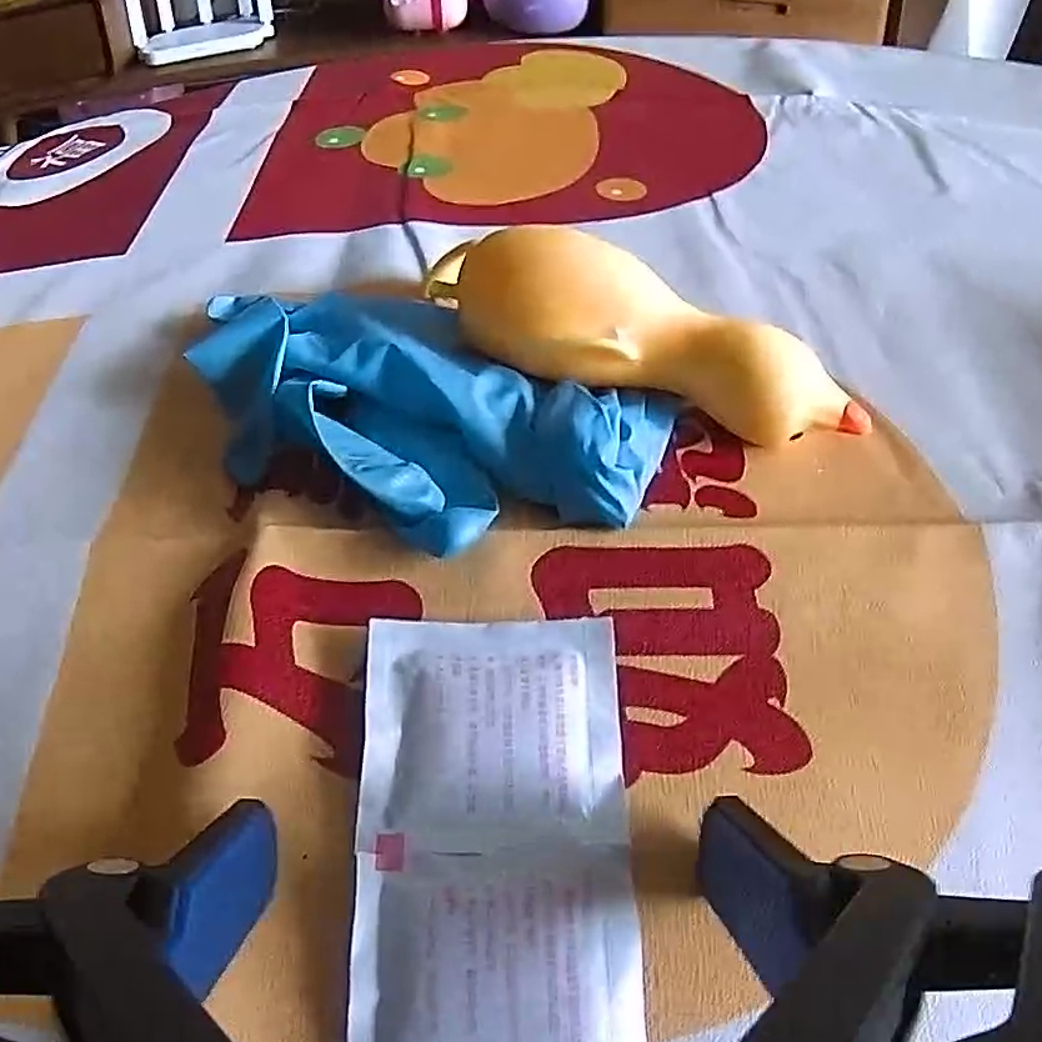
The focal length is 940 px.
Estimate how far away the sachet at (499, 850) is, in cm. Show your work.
Physical size ≈ 4.8 cm
Opposite edges: (355, 850), (627, 850)
Size in the image = 627 − 355 = 272 px
Depth = focal length × physical size / size in the image = 940 × 4.8 / 272 = 16.6 cm
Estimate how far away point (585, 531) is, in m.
0.21
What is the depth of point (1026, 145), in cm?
36.6
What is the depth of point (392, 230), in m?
0.30
